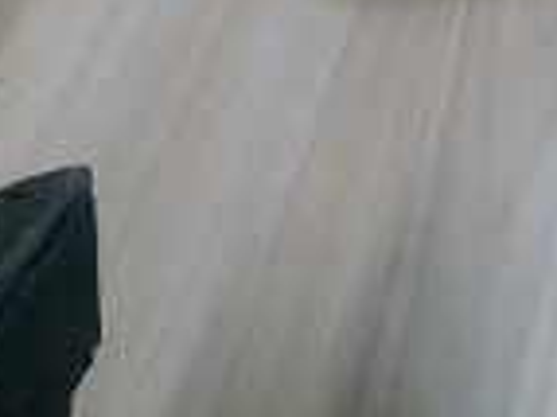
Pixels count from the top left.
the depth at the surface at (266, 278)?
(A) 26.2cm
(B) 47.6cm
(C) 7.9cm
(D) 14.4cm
(D) 14.4cm
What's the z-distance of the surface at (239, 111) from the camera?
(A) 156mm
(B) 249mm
(A) 156mm
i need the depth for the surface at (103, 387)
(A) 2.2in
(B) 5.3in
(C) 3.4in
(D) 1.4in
(B) 5.3in
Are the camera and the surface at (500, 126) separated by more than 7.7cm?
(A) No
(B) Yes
(B) Yes
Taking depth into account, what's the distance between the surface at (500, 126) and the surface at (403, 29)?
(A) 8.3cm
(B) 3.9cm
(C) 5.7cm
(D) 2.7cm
(D) 2.7cm
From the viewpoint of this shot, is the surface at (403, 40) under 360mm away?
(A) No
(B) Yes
(B) Yes
